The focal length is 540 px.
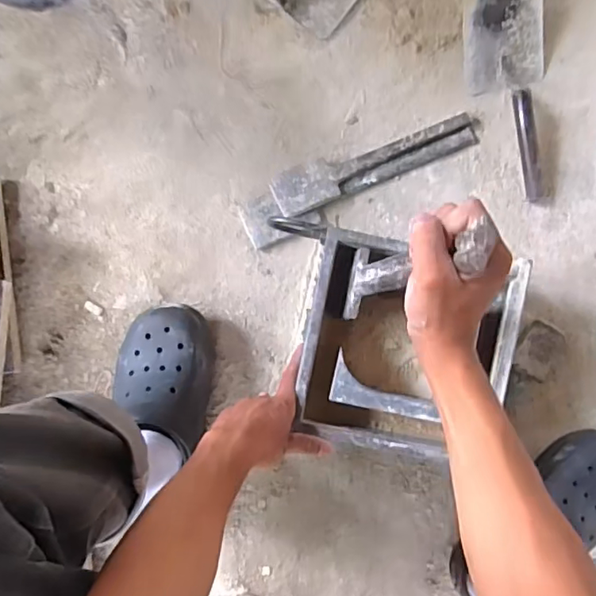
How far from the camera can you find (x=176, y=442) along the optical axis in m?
0.609

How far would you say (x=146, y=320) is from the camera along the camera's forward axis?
673 millimetres

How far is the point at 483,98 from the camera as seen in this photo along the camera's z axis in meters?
0.752

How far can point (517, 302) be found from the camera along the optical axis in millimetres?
579

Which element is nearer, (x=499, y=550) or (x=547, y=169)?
(x=499, y=550)

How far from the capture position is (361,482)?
701 millimetres

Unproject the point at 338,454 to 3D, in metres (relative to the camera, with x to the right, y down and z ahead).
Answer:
(0.056, 0.213, 0.711)

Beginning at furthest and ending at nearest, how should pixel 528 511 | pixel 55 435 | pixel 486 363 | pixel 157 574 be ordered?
pixel 486 363 > pixel 55 435 > pixel 528 511 > pixel 157 574

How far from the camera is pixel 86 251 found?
0.750 m

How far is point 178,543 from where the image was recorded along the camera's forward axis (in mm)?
325

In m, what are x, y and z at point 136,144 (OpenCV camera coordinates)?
(-0.211, -0.199, 0.776)

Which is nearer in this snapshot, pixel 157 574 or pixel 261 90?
pixel 157 574

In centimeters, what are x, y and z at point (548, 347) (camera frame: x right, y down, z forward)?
(33.1, 6.7, 68.8)

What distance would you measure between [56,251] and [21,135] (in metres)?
0.165

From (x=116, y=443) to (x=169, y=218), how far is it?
13.86 inches

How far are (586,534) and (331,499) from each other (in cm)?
31.9

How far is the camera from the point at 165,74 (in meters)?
0.789

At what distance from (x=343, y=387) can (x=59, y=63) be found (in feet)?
1.919

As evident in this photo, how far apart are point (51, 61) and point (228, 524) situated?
25.86 inches

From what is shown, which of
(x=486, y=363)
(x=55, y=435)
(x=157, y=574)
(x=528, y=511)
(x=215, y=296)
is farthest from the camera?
(x=215, y=296)

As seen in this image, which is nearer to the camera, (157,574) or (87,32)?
(157,574)

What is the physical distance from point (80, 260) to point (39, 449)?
0.382 metres

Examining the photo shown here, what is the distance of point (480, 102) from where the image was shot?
753mm
